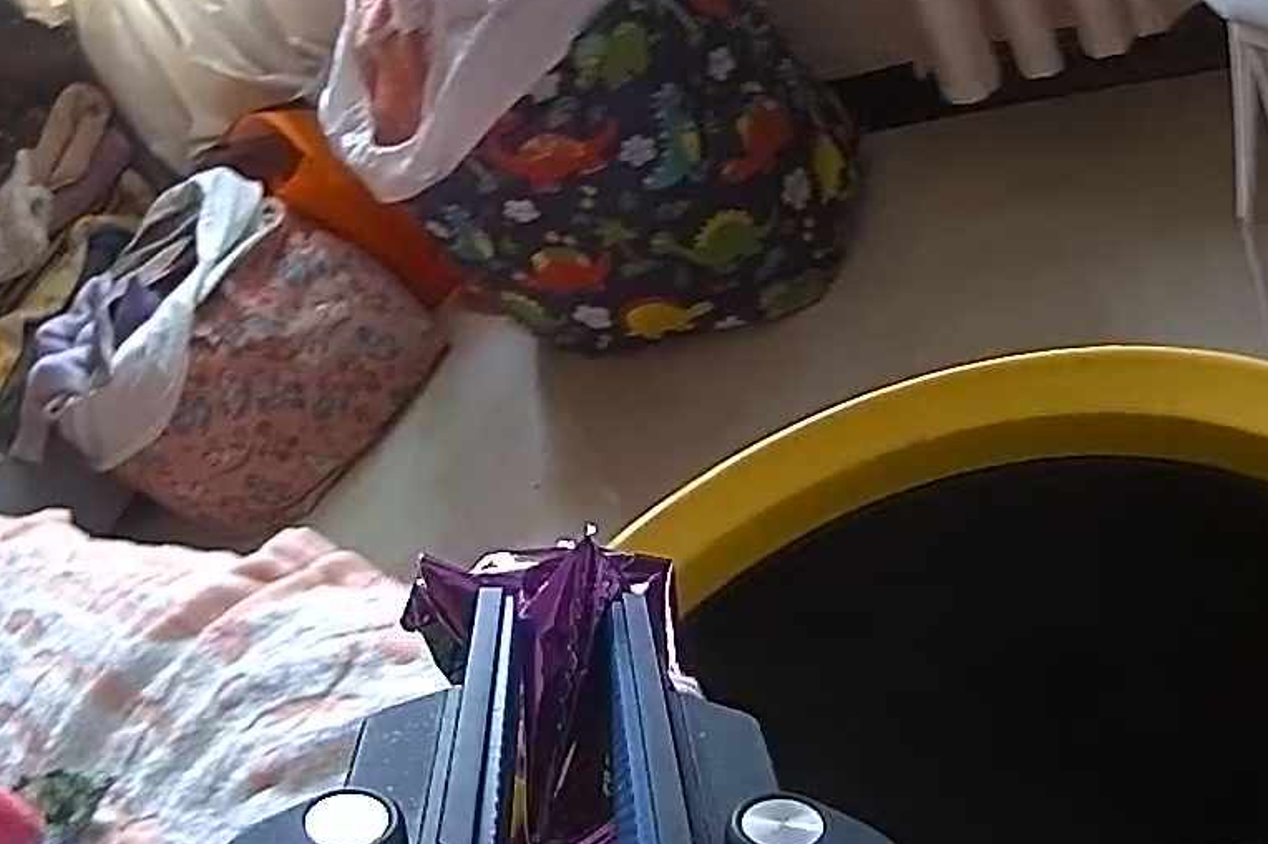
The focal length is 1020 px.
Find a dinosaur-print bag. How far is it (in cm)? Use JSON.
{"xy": [664, 186], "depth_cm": 108.8}
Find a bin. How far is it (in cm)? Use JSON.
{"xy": [1051, 614], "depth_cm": 25.0}
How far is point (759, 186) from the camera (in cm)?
112.2
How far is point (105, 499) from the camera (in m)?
1.54
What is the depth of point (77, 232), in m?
1.70
